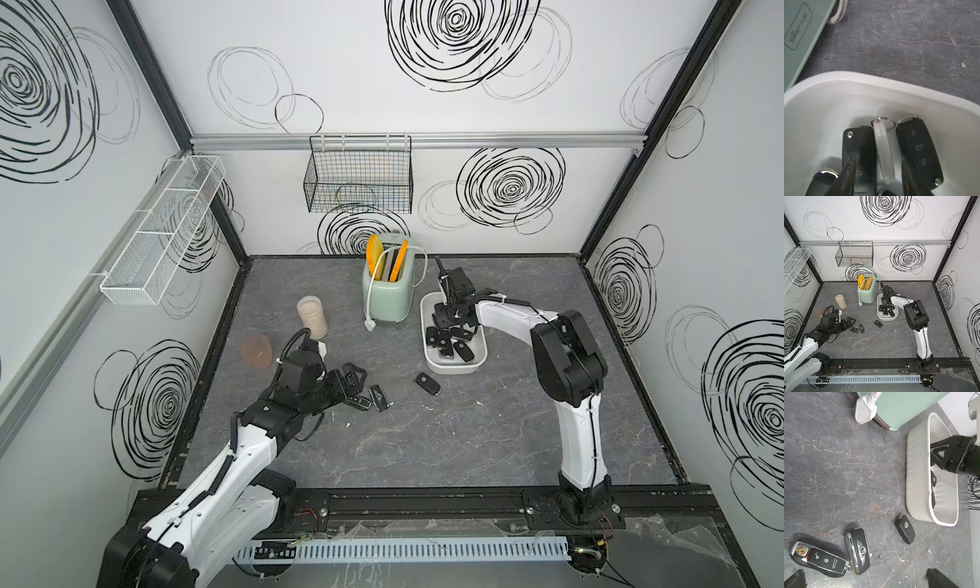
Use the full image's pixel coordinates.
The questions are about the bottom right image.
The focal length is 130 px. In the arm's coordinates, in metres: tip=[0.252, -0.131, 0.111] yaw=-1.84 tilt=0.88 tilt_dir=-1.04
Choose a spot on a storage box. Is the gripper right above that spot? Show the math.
Storage box: pixel (916, 474)
Going straight down, the gripper lands at: (821, 551)
Gap right in the picture ~ 0.200 m
Gap up in the picture ~ 0.127 m
Picture right, in the arm's axes = (cos(yaw), sin(yaw)) = (cos(-1.84), sin(-1.84)) = (-0.266, -0.964)
Picture up, in the arm's axes = (-sin(yaw), cos(yaw)) = (0.964, -0.266)
Move = gap right * picture right + gap up * picture up = 0.200 * (-0.266, -0.964) + 0.127 * (0.964, -0.266) = (0.069, -0.227) m
New position = tip + move = (0.252, -0.131) + (0.069, -0.227) = (0.321, -0.358) m
Length of the move = sqrt(0.069**2 + (-0.227)**2) = 0.237 m
Lined up (within 0.02 m)? 0.237 >= 0.02, so no
